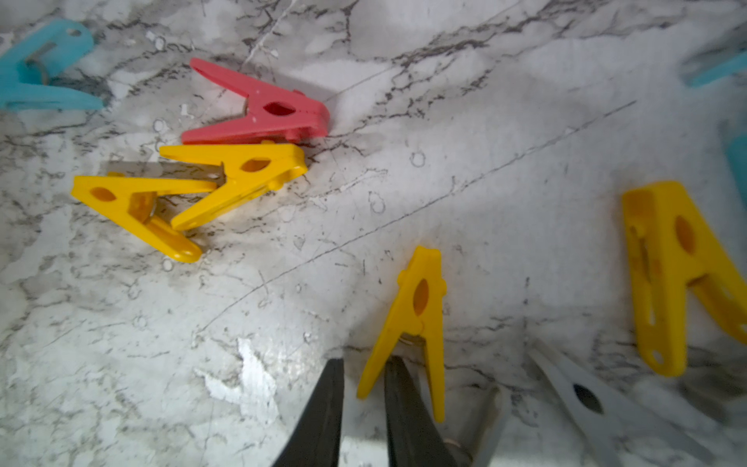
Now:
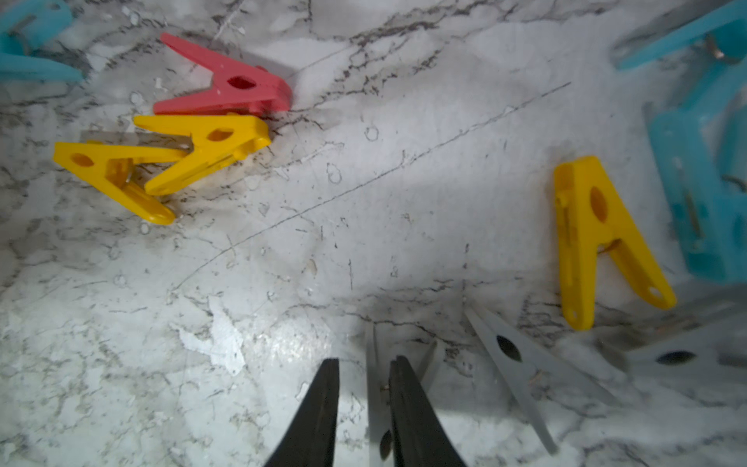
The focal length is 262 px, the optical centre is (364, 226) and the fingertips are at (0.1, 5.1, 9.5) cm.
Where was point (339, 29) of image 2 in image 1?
[380, 50]
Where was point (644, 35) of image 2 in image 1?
[715, 50]
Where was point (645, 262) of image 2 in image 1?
[741, 297]
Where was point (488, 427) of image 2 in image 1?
out of view
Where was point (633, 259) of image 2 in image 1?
[721, 294]
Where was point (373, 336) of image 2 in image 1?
[423, 381]
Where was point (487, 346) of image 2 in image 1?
[560, 394]
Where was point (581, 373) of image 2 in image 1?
[663, 421]
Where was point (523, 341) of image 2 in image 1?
[600, 387]
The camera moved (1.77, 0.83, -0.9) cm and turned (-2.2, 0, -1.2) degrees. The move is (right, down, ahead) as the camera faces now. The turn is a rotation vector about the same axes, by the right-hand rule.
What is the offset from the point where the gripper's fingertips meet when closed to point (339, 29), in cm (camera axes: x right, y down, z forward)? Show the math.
Match in image 1: (380, 50)
Lens distortion: small
With the camera's turn undone = (380, 50) rotated by (2.2, 0, 1.2) degrees = (384, 35)
Disparity in x = 384 − 339 = 45 px
Pixels from centre = 384 − 364 = 20 px
Depth = (focal length × move right − pixels from centre × move ahead) ÷ disparity = (262 × 1.77 − 20 × (-0.9)) ÷ 45 = (463.74 − (-18)) ÷ 45 = 481.74 ÷ 45 = 10.7 cm
Right of the camera ≈ -1.0 cm
Down from the camera ≈ -7.5 cm
From the fingertips = (right, down, depth) − fingertips = (-1.0, -7.5, 10.7) − (0.1, 5.1, 9.5) = (-1.1, -12.6, 1.2) cm
Would the fingertips close on that exact spot? no
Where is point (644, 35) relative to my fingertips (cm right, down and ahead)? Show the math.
Match in image 1: (715, 50)
Lens distortion: small
With the camera's turn undone = (715, 50) rotated by (2.2, 0, 1.2) degrees = (728, 43)
Disparity in x = 728 − 644 = 84 px
Pixels from centre = 728 − 364 = 364 px
Depth = (focal length × move right − pixels from centre × move ahead) ÷ disparity = (262 × 1.77 − 364 × (-0.9)) ÷ 84 = (463.74 − (-327.6)) ÷ 84 = 791.34 ÷ 84 = 9.4 cm
Right of the camera ≈ 10.2 cm
Down from the camera ≈ -6.4 cm
From the fingertips = (right, down, depth) − fingertips = (10.2, -6.4, 9.4) − (0.1, 5.1, 9.5) = (10.1, -11.5, -0.1) cm
Would the fingertips close on that exact spot? no
